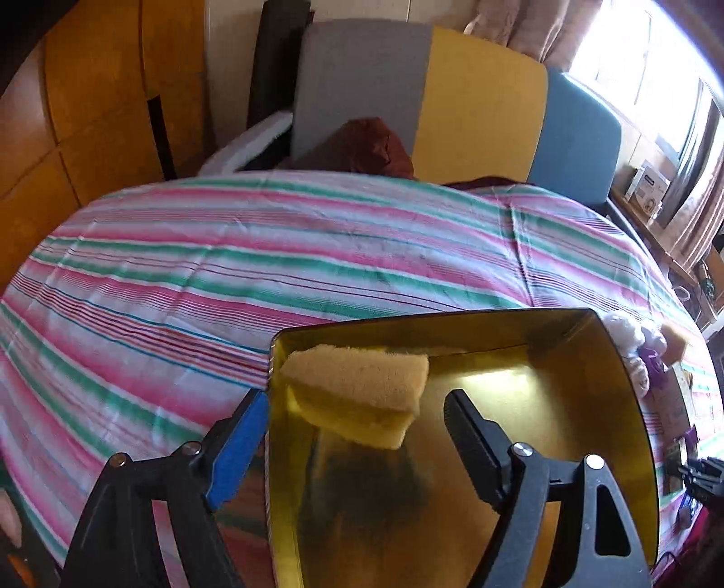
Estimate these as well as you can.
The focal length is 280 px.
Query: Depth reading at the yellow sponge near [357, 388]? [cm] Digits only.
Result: 12.5
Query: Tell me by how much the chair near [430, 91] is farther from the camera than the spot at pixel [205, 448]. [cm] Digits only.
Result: 49.3
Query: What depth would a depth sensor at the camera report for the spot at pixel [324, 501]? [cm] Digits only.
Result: 14.4
